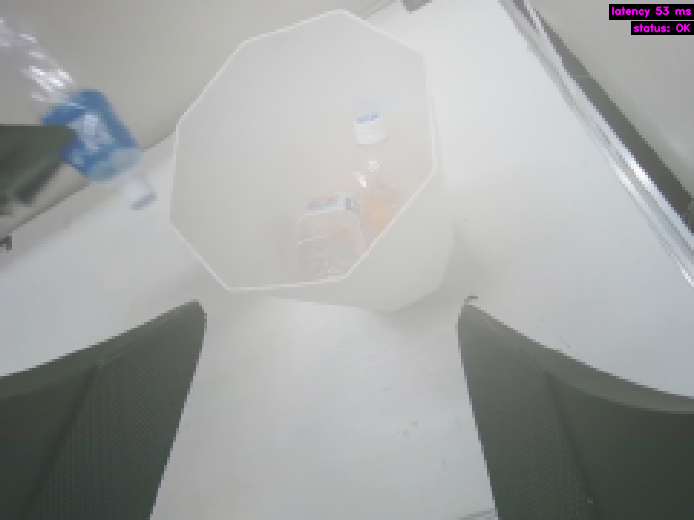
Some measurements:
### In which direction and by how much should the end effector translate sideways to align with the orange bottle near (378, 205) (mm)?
For the orange bottle near (378, 205): 39mm to the right.

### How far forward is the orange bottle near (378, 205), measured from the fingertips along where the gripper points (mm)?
Something like 267mm.

